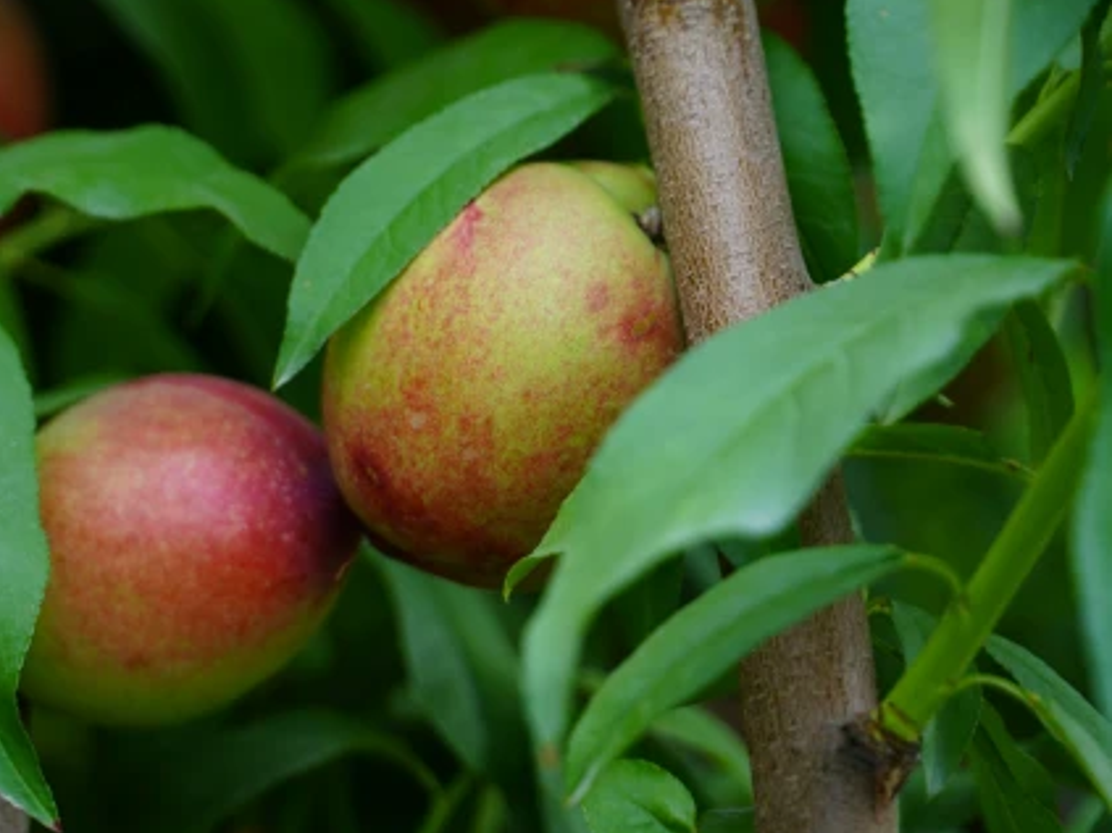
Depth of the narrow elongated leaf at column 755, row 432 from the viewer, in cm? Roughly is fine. Around 44cm.
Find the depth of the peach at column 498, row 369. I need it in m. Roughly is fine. Around 0.54m.
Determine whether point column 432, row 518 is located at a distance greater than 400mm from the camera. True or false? True.
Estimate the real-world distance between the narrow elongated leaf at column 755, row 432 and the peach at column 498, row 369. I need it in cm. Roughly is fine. Around 11cm.
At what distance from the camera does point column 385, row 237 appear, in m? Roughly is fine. Around 0.55m.
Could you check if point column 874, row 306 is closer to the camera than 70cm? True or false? True.
